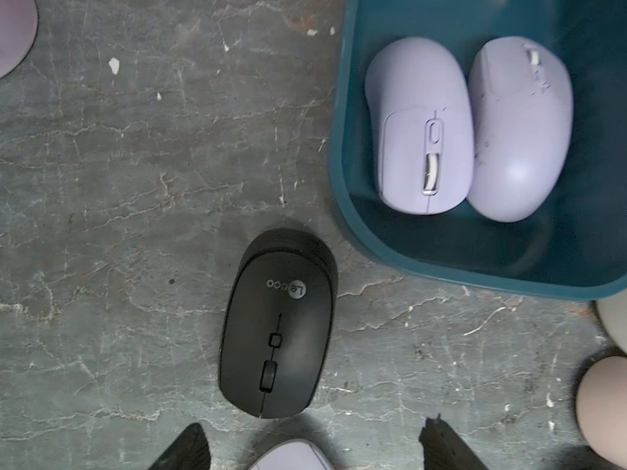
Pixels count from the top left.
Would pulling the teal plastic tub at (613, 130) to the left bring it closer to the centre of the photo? yes
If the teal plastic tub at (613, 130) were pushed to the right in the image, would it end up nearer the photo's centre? no
